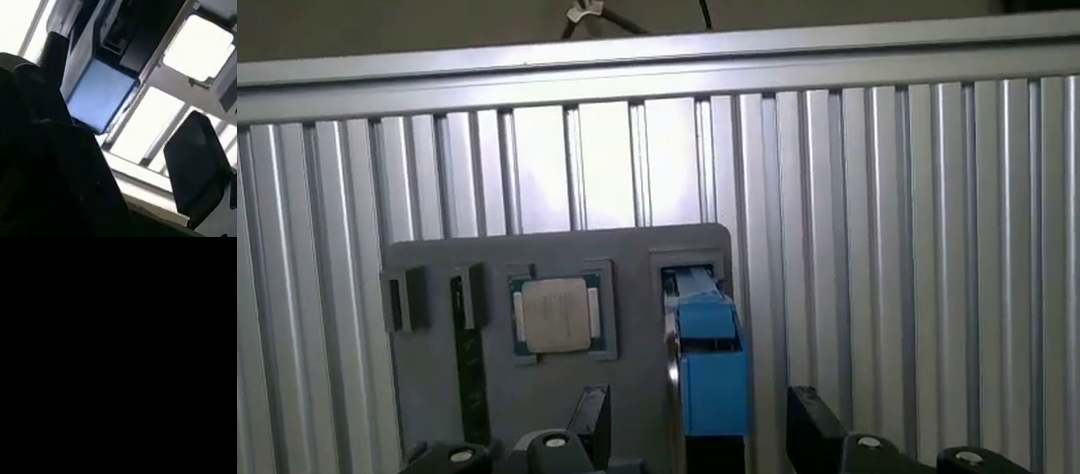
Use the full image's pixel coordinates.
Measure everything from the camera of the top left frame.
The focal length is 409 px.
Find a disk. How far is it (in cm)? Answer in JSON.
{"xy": [100, 91], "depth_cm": 15.2}
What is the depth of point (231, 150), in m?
0.35
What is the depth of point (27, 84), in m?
0.11
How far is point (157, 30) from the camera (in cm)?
14.4
